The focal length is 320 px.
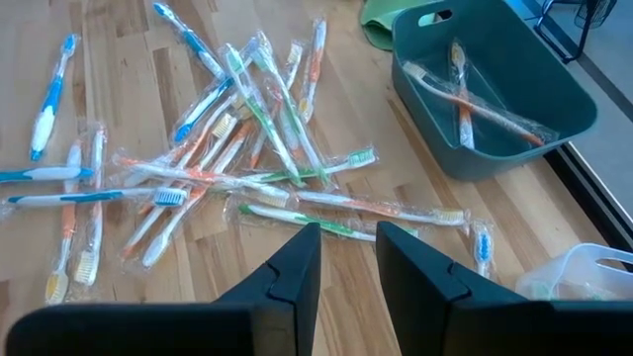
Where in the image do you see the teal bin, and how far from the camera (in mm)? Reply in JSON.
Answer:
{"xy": [465, 157], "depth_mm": 299}

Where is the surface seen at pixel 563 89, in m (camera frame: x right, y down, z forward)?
(0.246, -0.091, 0.324)

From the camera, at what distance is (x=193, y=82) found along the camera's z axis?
1.331 feet

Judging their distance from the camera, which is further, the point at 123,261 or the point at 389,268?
the point at 123,261

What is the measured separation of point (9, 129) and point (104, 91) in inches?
4.31

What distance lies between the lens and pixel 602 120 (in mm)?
1419

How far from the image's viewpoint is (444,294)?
0.060m

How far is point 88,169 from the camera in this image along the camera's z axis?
1.107 feet

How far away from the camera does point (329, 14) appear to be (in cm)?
46.4

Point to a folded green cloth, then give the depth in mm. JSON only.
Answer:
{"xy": [381, 15], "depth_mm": 438}

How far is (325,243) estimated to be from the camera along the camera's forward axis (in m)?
0.321

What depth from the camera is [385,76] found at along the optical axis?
0.415 metres

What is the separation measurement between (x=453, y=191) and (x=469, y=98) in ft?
0.371

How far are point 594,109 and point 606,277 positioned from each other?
15.3 centimetres

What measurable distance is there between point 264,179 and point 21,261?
0.806ft

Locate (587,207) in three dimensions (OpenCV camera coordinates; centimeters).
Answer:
(28.2, 3.1, 33.7)

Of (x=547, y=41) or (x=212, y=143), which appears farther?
(x=547, y=41)

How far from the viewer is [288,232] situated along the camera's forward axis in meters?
0.325

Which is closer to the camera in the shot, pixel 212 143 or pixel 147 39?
pixel 212 143
